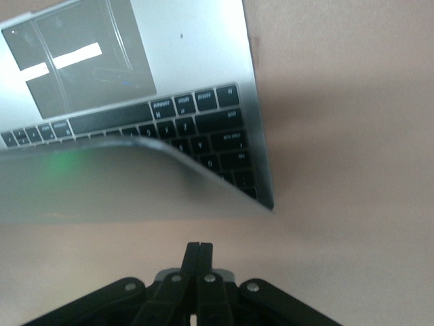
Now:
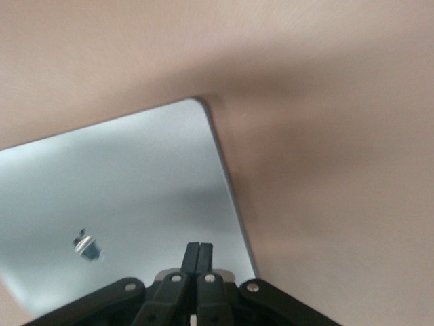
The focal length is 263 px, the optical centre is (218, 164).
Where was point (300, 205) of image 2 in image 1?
[317, 73]
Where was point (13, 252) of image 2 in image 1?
[25, 142]
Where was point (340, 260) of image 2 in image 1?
[352, 140]
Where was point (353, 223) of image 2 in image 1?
[369, 94]
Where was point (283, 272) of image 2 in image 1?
[293, 156]
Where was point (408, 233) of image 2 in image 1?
[424, 104]
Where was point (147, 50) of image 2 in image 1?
out of view
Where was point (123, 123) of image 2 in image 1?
out of view
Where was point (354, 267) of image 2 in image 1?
[366, 148]
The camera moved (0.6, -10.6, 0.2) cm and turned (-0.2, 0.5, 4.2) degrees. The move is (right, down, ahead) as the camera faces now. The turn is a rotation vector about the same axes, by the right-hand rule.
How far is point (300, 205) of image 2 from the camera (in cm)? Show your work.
Same point in image 1: (317, 73)
Lens distortion: small
Corrected for the turn = (317, 73) rotated by (0.2, -0.5, -4.2) degrees = (308, 65)
Parallax in y = 65 − 205 = -140 px
Pixels from centre = 65 − 164 = -99 px
Depth = (focal length × move down − pixels from centre × move ahead) ÷ parallax = (263 × (-10.6) − (-99) × 0.2) ÷ (-140) = (-2787.8 − (-19.8)) ÷ (-140) = -2768 ÷ (-140) = 19.8 cm
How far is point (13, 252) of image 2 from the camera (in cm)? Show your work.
Same point in image 1: (25, 142)
Lens distortion: small
Corrected for the turn = (25, 142) rotated by (0.2, -0.5, -4.2) degrees = (20, 155)
Parallax in y = 155 − 252 = -97 px
Pixels from centre = 155 − 164 = -9 px
Depth = (focal length × move down − pixels from centre × move ahead) ÷ parallax = (263 × (-10.6) − (-9) × 0.2) ÷ (-97) = (-2787.8 − (-1.8)) ÷ (-97) = -2786 ÷ (-97) = 28.7 cm
